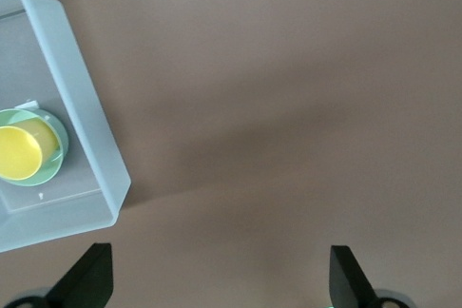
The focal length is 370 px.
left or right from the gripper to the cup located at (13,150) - left
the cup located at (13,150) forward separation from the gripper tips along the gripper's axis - 12.5 inches
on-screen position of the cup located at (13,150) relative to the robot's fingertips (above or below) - above
